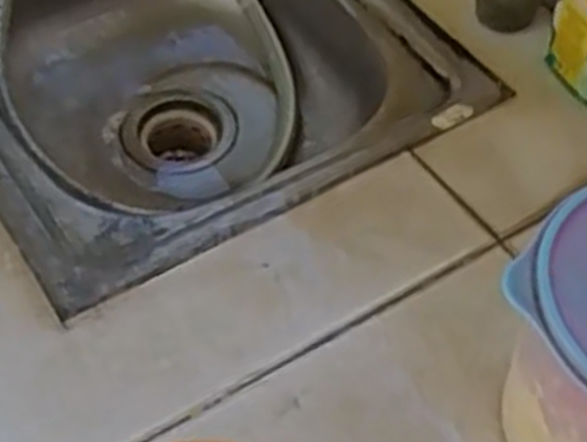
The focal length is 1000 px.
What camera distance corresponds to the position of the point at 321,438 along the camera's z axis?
62.5 centimetres

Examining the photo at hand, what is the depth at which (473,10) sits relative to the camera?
86.9cm

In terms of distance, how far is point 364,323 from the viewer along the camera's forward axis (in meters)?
0.684

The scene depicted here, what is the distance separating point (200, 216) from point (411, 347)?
0.185 meters

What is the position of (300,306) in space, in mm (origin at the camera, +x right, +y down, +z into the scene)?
(5, 59, 690)

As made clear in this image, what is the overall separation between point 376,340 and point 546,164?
20.7cm

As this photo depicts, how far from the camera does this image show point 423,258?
0.717 meters

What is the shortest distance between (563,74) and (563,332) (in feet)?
1.182

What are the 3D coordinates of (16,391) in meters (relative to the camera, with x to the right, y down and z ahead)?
(-0.177, 0.109, 0.641)

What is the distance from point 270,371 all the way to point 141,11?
496 millimetres

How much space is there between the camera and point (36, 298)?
2.259 feet

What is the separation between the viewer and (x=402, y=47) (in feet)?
2.851

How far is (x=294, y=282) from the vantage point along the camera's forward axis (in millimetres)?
705

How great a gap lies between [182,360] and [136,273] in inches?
3.16

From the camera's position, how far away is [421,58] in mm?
856

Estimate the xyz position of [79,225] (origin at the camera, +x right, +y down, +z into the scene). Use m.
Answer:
(-0.156, 0.003, 0.734)

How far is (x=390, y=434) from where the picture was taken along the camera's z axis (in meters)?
0.631
